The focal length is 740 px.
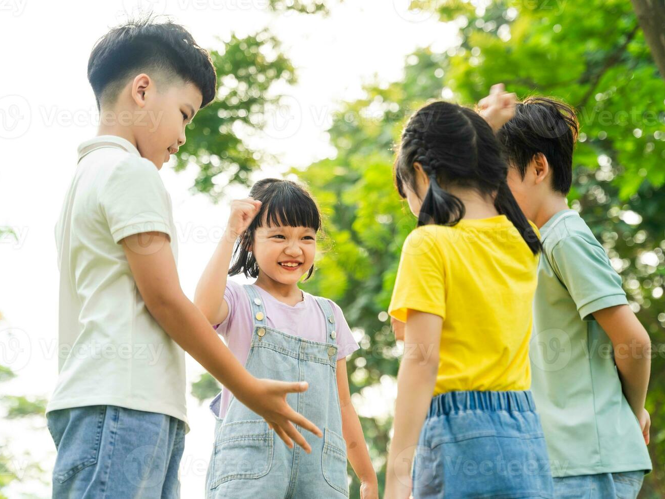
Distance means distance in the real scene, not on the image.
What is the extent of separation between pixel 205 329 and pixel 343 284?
911cm

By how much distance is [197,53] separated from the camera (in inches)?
92.1

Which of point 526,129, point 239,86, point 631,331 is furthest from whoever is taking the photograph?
point 239,86

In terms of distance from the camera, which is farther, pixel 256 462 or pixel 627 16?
pixel 627 16

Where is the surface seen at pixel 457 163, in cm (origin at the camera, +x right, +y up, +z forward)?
(35, 24, 206)

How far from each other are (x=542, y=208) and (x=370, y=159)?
8.30 meters

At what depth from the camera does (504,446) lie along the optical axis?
186cm

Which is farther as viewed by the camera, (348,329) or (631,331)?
(348,329)

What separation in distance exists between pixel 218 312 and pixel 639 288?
10015 mm

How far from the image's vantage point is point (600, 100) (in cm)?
676

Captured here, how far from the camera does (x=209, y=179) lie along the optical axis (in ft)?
26.4

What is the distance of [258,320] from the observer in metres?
2.70

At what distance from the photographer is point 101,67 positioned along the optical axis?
2.24m

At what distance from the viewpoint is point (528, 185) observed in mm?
2595

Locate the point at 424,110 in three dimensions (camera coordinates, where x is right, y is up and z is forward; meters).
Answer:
(0.27, 0.41, 2.17)

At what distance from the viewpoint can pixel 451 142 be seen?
6.83ft

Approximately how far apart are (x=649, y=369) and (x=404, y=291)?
92 centimetres

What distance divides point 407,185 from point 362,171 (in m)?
8.02

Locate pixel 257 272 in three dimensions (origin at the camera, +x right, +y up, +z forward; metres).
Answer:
(-0.31, -0.09, 3.05)

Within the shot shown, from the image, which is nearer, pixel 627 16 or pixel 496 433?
pixel 496 433

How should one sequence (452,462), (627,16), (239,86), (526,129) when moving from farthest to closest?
(239,86), (627,16), (526,129), (452,462)

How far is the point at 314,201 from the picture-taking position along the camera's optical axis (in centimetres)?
306

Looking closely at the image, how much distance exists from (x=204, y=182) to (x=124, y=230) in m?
6.28
